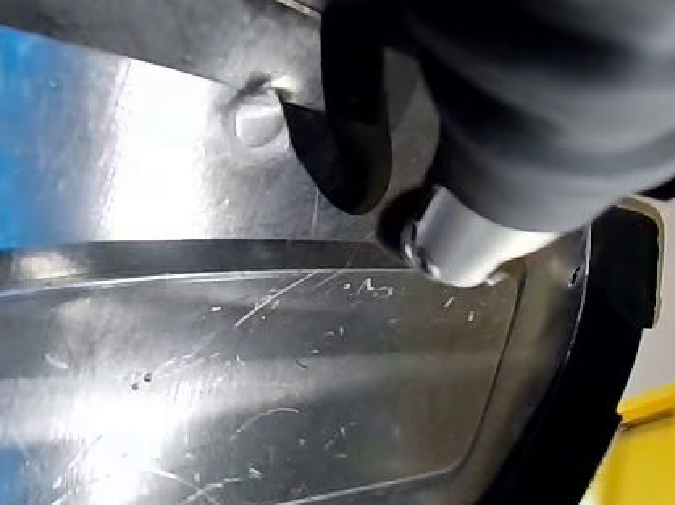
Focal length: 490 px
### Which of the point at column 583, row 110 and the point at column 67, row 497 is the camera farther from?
point at column 67, row 497

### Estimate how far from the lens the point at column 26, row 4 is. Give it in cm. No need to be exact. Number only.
7

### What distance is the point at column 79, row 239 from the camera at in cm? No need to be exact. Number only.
8

